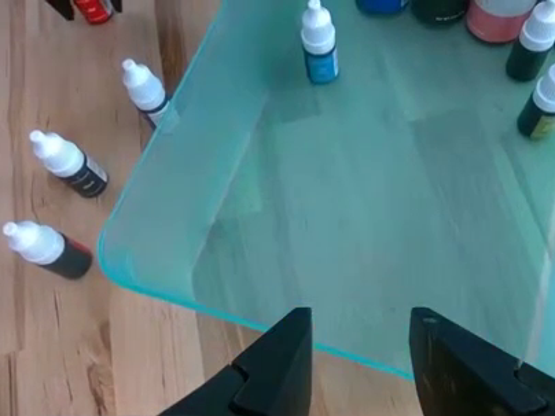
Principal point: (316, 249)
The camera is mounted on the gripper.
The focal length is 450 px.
### Could you estimate how far the small bottle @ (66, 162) is from the gripper's fingertips in each direction? Please give signed x, y, z in mm, where the axes are x right, y down, z forward.
(-139, -62, 113)

